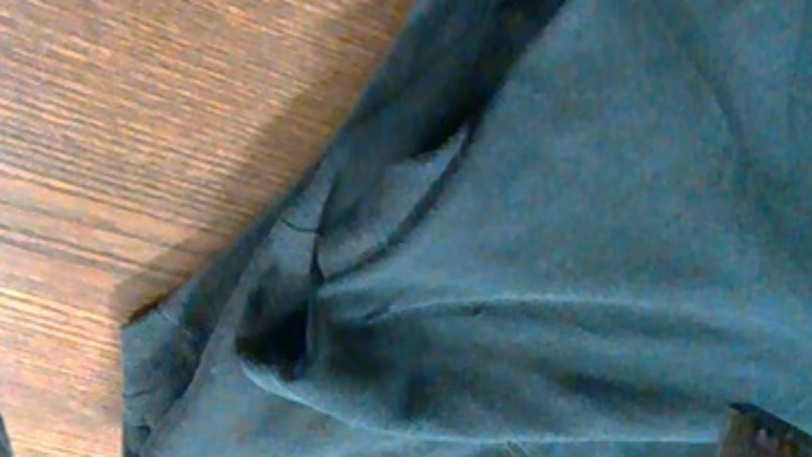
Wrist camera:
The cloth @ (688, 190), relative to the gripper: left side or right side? right
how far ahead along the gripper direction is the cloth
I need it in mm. 103 mm
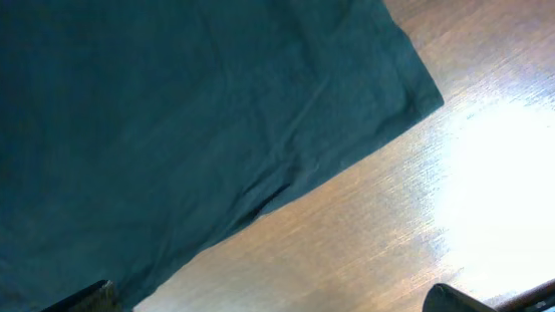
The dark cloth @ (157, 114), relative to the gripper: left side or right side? left
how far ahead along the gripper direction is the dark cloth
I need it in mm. 287 mm
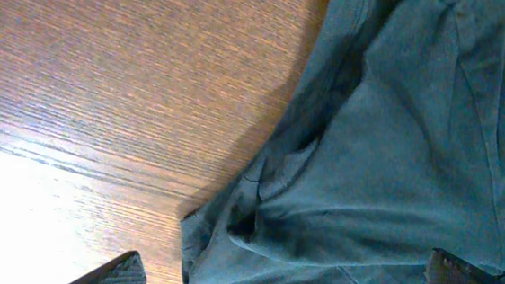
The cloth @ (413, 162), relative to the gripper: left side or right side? right
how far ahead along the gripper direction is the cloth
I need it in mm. 103 mm
